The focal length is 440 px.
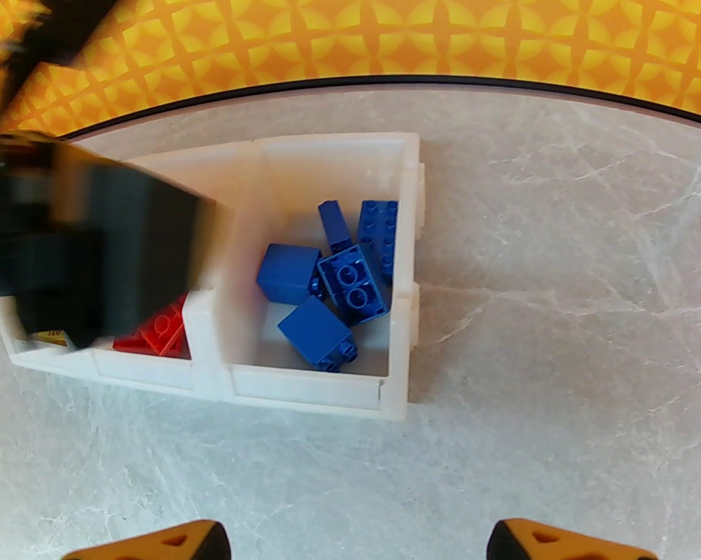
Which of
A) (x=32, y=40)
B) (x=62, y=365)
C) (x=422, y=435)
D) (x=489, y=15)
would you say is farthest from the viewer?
(x=489, y=15)

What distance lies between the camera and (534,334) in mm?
283

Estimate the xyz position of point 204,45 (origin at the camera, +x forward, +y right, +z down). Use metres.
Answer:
(0.440, -0.170, -0.282)

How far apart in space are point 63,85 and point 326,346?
22.00 inches

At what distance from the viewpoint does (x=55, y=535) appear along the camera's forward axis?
254mm

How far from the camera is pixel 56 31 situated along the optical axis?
102mm

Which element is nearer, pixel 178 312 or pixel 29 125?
pixel 178 312

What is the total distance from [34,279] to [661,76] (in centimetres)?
57.9

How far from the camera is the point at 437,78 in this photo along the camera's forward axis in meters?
0.455

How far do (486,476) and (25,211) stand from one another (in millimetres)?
272

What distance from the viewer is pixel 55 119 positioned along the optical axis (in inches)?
20.99

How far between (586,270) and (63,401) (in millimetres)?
452

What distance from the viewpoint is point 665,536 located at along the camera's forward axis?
0.193m

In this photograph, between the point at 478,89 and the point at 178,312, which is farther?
the point at 478,89

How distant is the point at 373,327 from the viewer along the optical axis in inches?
11.90

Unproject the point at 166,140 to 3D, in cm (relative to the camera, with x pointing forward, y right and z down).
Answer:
(46.4, -21.4, -16.8)

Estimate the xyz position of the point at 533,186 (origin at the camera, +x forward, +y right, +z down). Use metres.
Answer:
(0.346, 0.156, -0.081)

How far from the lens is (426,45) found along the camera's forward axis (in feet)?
1.380

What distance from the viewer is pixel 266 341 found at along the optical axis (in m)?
0.308

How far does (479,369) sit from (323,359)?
4.07 inches

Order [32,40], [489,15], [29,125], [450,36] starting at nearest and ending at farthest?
[32,40] < [489,15] < [450,36] < [29,125]

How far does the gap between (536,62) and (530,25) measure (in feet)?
0.165

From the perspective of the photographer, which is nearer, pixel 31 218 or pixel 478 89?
pixel 31 218
